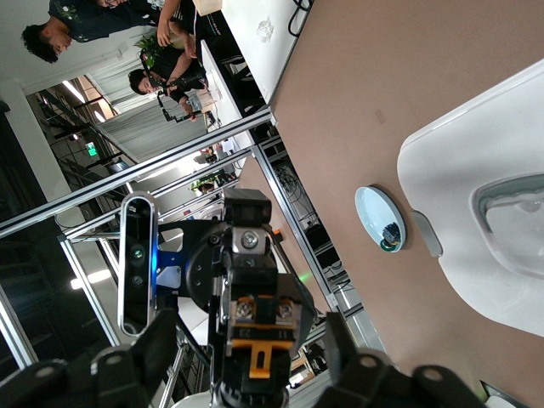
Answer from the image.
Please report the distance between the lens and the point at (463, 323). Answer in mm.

approximately 704 millimeters

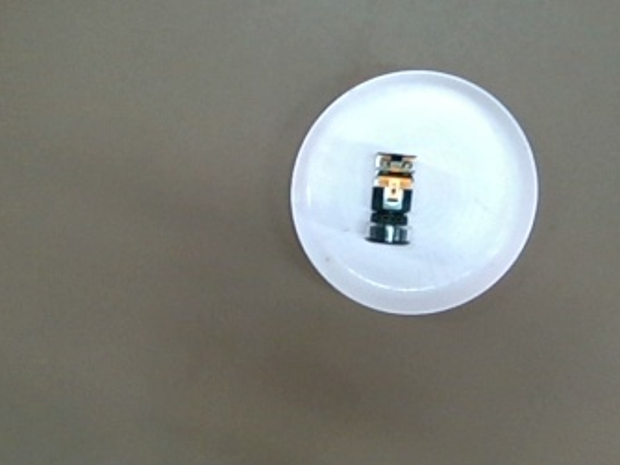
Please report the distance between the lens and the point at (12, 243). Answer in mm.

approximately 578 millimeters

